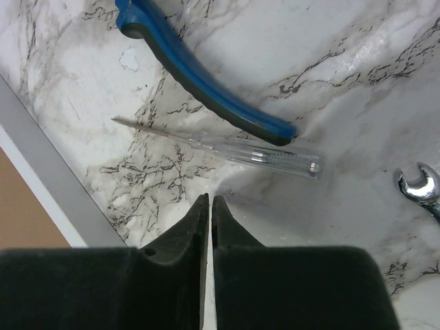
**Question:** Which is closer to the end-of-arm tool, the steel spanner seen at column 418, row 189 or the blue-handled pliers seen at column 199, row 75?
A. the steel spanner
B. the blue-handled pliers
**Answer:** B. the blue-handled pliers

